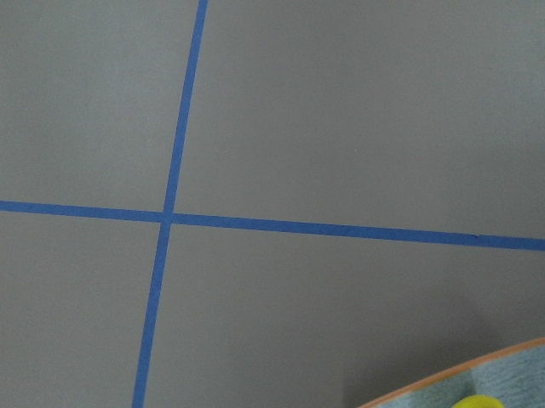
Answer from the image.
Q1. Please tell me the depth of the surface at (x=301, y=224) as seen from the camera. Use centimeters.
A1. 35.0 centimetres

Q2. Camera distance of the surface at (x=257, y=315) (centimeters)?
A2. 33.7 centimetres

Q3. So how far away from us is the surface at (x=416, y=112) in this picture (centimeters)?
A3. 35.9 centimetres

